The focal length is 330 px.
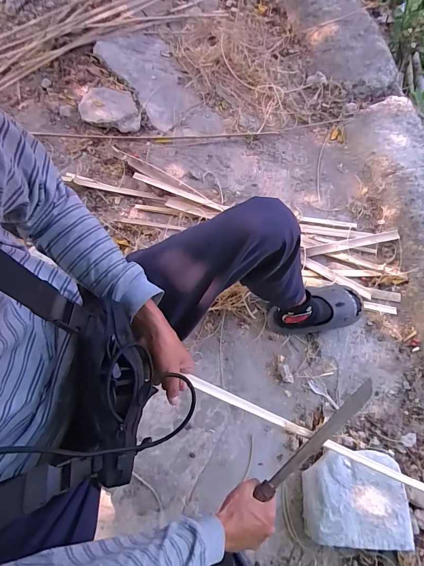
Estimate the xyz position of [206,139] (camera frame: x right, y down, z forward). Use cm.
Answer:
(-1.8, -55.0, 127.9)

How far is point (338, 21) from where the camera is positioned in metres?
1.45

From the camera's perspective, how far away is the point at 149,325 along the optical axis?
51.8cm

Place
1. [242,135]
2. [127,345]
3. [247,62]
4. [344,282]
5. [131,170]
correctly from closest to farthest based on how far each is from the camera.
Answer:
[127,345] → [344,282] → [131,170] → [242,135] → [247,62]

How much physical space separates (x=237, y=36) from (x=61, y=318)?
5.118 feet

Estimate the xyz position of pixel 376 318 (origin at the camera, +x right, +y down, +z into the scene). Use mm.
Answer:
(526, 115, 1049)

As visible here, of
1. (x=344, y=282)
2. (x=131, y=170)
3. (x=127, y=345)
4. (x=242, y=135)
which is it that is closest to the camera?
(x=127, y=345)

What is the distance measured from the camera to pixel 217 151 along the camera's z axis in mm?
1274

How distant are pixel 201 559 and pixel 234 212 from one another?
529 mm

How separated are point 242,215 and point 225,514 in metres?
0.51

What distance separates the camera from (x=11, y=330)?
0.42 meters

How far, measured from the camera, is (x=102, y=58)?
1.34 m

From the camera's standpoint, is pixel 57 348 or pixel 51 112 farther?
pixel 51 112

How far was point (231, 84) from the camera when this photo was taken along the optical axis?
1384 millimetres

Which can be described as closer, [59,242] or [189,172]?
[59,242]

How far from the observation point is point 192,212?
1.09 meters

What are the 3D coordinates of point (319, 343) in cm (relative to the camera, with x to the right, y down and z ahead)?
(32.9, 18.5, 100.8)

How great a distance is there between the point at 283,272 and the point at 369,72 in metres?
1.20

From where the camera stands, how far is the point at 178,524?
0.52 meters

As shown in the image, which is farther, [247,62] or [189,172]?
[247,62]

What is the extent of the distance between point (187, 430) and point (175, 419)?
0.148 feet

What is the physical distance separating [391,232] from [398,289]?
0.20 metres

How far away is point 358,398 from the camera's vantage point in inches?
24.96
